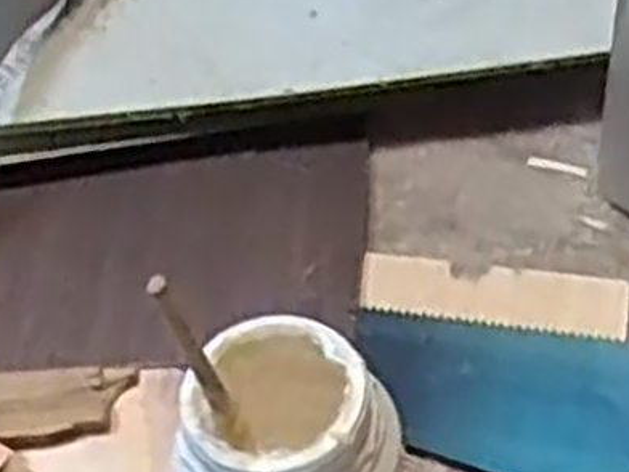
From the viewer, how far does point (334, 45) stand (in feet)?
2.110

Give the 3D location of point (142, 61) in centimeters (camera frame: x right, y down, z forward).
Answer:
(-9.0, -9.1, 65.6)

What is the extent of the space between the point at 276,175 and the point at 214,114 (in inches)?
1.76

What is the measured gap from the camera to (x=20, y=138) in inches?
25.40

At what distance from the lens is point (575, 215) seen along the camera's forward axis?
61.3 centimetres

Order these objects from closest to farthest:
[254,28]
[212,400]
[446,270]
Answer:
[212,400]
[446,270]
[254,28]

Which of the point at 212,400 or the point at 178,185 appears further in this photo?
the point at 178,185

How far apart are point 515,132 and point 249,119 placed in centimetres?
13.9

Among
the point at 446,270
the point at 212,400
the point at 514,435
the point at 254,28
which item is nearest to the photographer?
the point at 212,400

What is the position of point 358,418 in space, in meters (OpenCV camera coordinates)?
(0.014, 0.059, 0.400)

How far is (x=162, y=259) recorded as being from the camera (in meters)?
0.612

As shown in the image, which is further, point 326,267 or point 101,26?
point 101,26

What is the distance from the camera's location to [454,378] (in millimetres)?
553

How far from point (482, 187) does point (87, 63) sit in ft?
0.712

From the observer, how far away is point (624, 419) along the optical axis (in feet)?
1.728

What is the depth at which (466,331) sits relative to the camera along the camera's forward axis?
0.567 m

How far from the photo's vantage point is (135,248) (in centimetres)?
61.7

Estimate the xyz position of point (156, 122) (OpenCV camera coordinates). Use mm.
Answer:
(-80, -57, 637)

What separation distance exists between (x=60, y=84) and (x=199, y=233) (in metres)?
0.111

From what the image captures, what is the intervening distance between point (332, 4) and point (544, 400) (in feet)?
0.817

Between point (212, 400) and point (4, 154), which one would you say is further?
point (4, 154)

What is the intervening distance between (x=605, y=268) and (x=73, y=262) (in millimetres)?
259

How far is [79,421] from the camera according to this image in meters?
0.553
